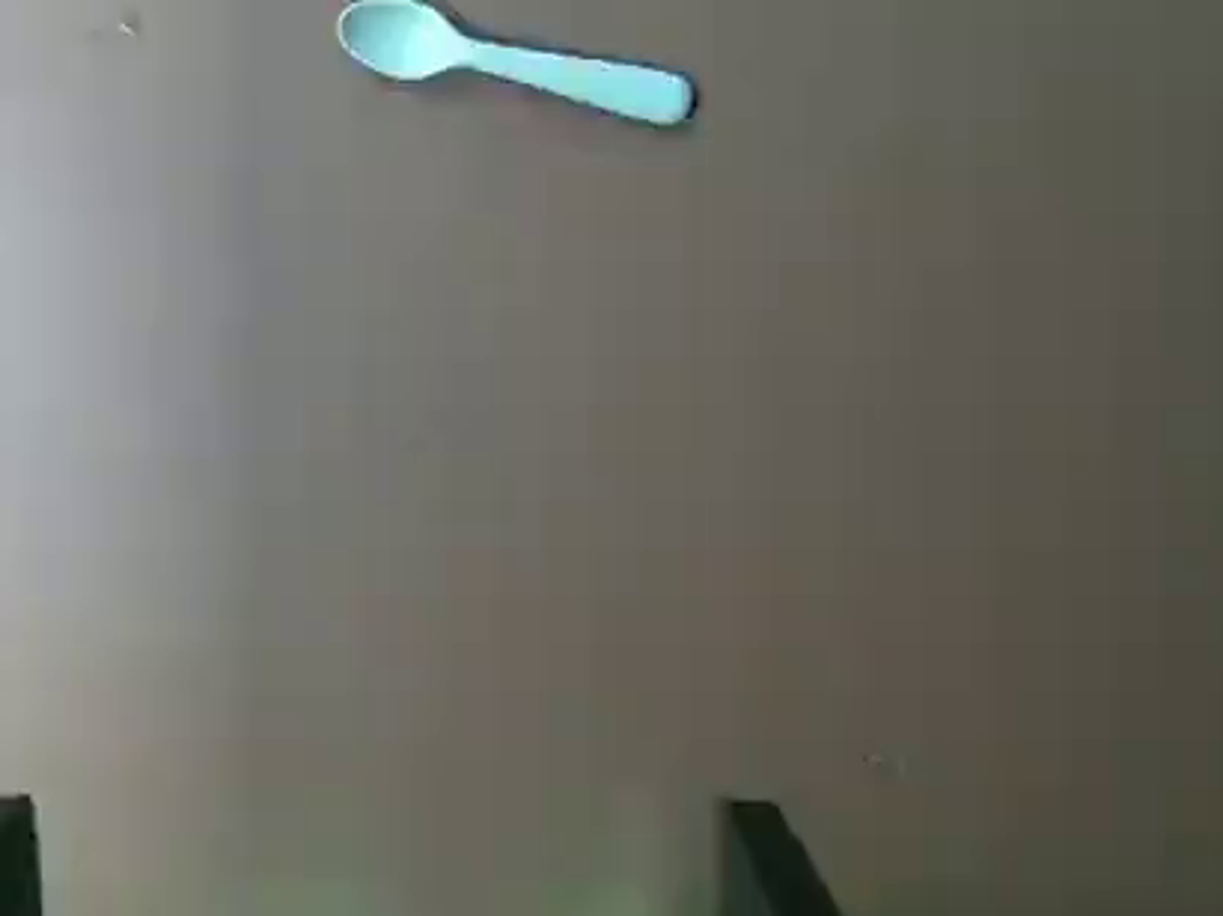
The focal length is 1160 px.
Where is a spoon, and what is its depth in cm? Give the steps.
Location: (403, 40)
Endpoints: (336, 28), (691, 90)
Size in the image = sqrt((691 - 336)^2 + (90 - 28)^2) = 360 px
True size ≈ 15.9 cm
Depth = focal length * true size / size in the image = 1160 * 15.9 / 360 = 51.2 cm
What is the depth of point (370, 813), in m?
0.604
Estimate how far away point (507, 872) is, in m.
0.609
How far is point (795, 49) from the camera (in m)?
0.507
